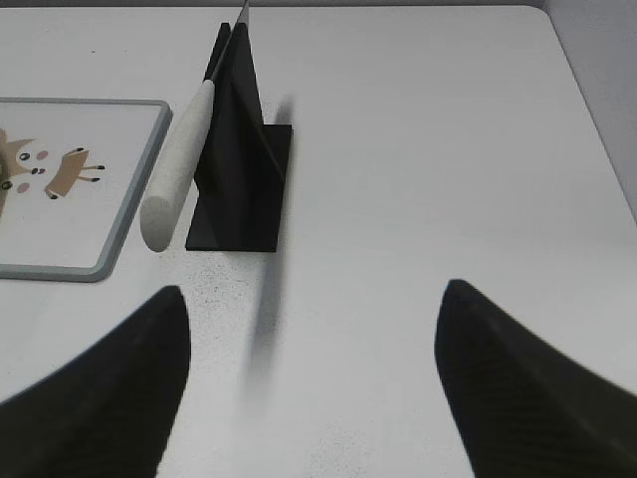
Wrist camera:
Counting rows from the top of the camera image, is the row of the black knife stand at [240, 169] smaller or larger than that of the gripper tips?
smaller
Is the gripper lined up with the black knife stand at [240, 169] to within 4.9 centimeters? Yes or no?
no
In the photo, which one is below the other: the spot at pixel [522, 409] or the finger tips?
the spot at pixel [522, 409]
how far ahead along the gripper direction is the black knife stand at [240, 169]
0.283 meters
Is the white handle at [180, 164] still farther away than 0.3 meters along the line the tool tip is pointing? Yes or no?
no
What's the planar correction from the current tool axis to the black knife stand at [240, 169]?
left by 0.057 meters and down by 0.054 meters
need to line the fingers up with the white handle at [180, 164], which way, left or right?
left
